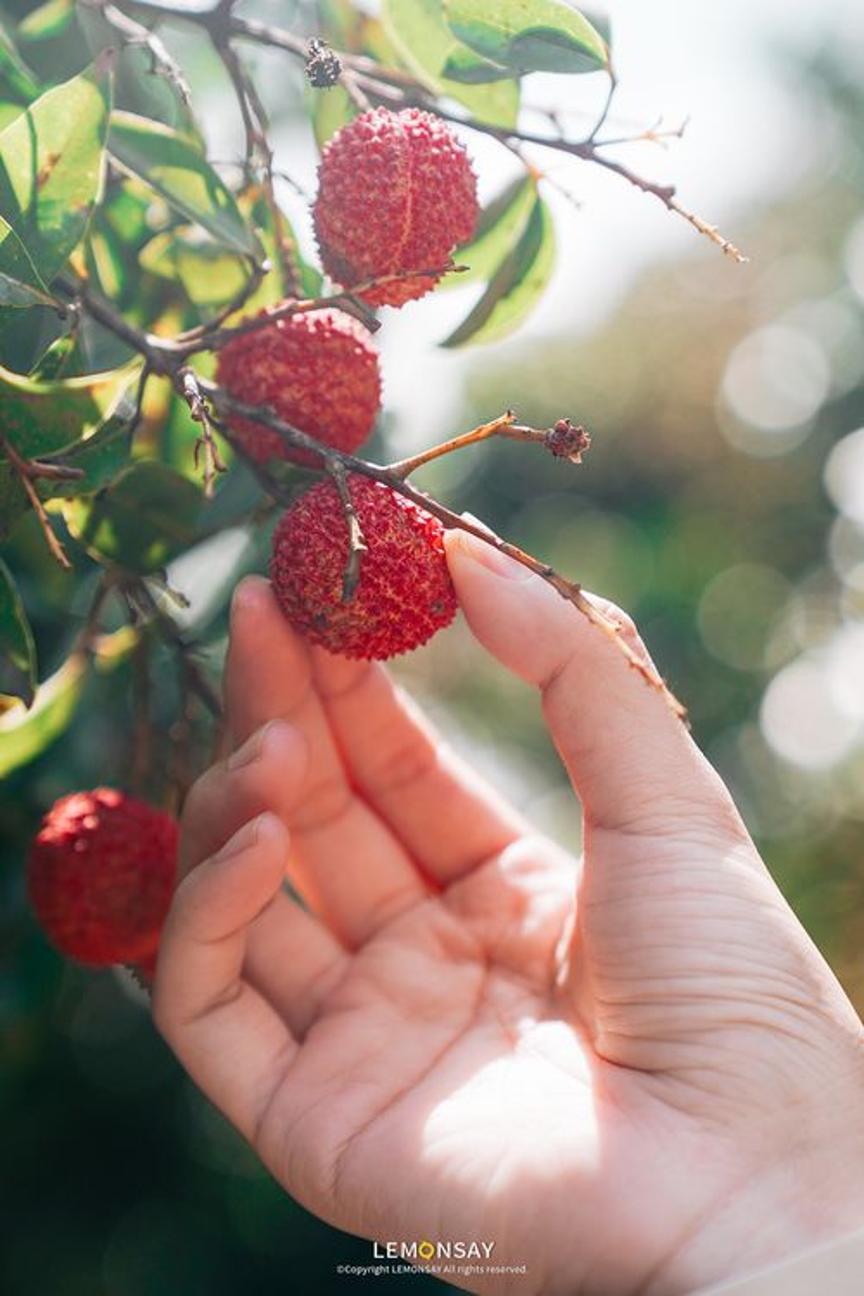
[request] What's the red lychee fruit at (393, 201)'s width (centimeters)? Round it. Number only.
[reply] 3
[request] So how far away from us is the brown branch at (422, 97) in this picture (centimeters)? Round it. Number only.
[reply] 34
